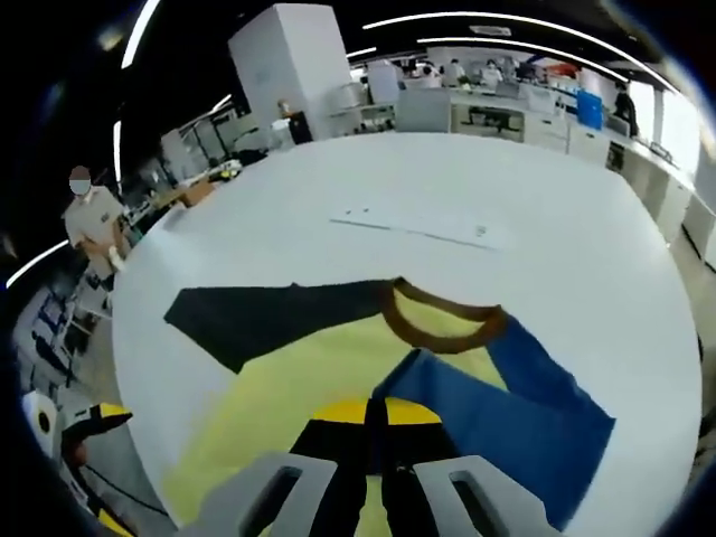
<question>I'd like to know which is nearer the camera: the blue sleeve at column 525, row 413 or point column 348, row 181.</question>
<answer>The blue sleeve at column 525, row 413.</answer>
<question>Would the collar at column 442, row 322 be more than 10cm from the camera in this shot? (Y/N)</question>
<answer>Y</answer>
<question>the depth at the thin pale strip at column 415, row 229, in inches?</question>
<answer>I'd estimate 13.6in.</answer>
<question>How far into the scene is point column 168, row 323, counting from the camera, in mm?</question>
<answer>Roughly 340mm from the viewpoint.</answer>
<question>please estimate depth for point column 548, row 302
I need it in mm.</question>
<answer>That's 219mm.</answer>
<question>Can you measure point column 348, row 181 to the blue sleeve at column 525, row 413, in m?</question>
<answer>About 0.552m apart.</answer>
